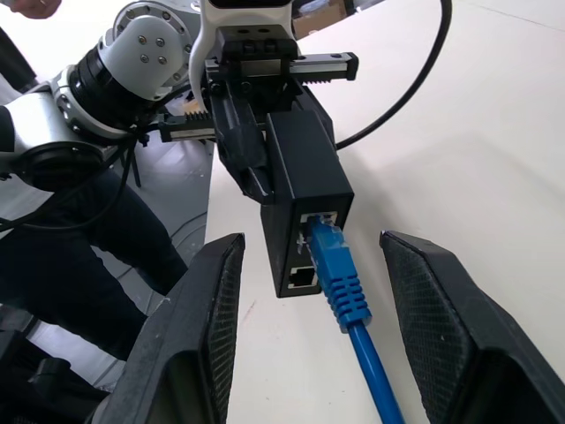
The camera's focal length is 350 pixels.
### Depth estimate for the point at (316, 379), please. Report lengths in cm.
The depth is 19.0 centimeters.

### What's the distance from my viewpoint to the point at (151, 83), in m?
0.226 meters or so.

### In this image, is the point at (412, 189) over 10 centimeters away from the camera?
Yep.

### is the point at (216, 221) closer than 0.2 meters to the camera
Nope.

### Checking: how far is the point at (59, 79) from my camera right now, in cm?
Roughly 24.2 centimeters from the viewpoint.

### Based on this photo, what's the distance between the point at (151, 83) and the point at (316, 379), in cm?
Roughly 20.7 centimeters.

